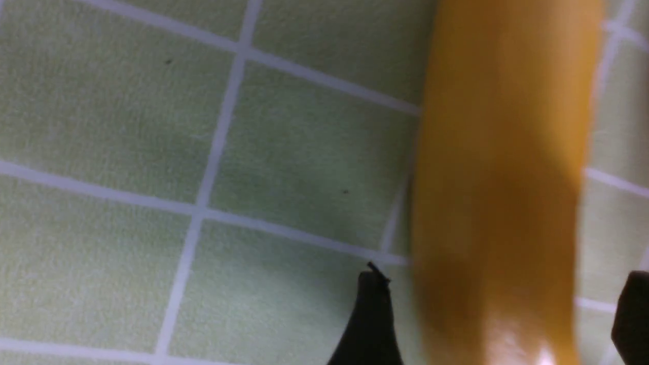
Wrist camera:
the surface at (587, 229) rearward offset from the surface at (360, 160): 2.7 centimetres
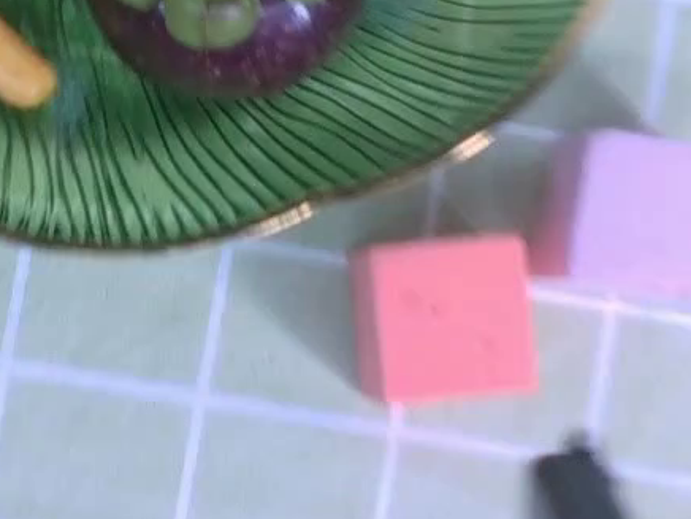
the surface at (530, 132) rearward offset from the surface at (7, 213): 4.9 centimetres
